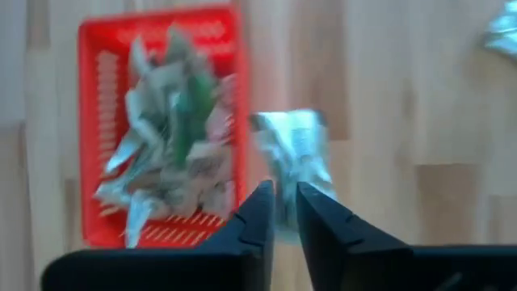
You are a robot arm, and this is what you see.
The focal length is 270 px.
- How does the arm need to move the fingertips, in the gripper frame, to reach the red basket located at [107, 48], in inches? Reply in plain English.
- The fingertips need to go 5.2 inches to the left, 2.2 inches up and 4.9 inches forward.
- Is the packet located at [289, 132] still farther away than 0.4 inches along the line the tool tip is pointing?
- Yes
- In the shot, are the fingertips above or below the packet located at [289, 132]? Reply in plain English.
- The fingertips appear below the packet located at [289, 132] in the shot.
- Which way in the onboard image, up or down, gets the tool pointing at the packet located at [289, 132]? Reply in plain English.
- The answer is up.
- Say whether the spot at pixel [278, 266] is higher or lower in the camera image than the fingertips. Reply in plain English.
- The spot at pixel [278, 266] is lower in the camera image.
